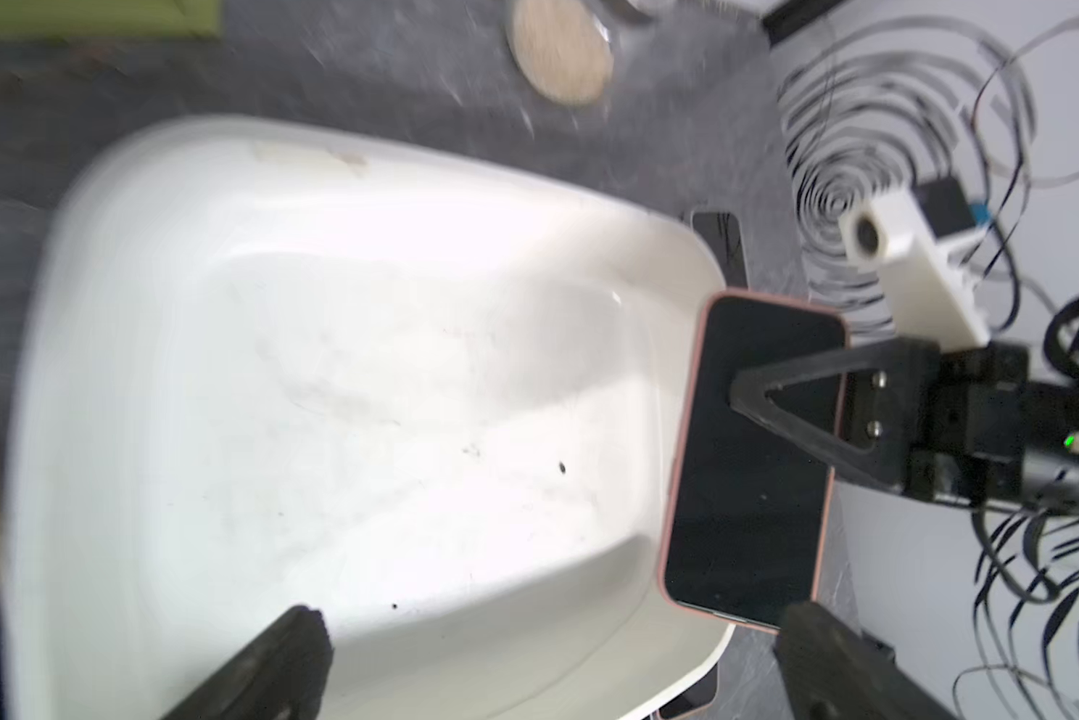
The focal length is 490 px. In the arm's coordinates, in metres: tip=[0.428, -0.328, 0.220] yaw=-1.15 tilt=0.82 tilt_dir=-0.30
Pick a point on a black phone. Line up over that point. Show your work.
Black phone: at (747, 498)
Spot straight below the gripper: (332, 486)
Offset right in the picture ≈ 0.164 m
Offset up in the picture ≈ -0.002 m
Picture right, in the arm's axes = (cos(yaw), sin(yaw)) = (cos(-1.15), sin(-1.15)) = (0.408, -0.913)
Picture up, in the arm's axes = (-sin(yaw), cos(yaw)) = (0.913, 0.408)
Move = offset right × picture right + offset up × picture up = 0.164 × (0.408, -0.913) + (-0.002) × (0.913, 0.408) = (0.065, -0.151) m
Target = tip + move = (0.428, -0.328) + (0.065, -0.151) = (0.493, -0.479) m
Distance to move = √(0.065² + (-0.151)²) = 0.164 m
Lined up to begin with (within 0.02 m)? 0.164 ≥ 0.02, so no
